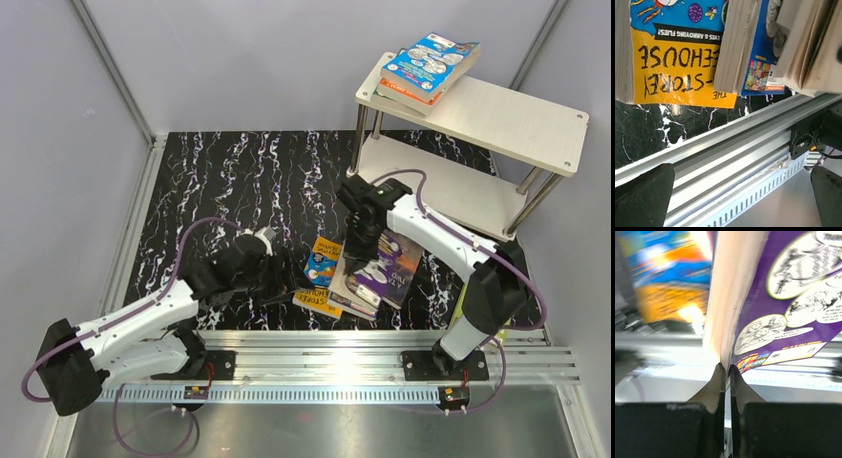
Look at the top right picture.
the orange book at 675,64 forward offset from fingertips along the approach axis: 101 mm
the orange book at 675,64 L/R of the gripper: Left
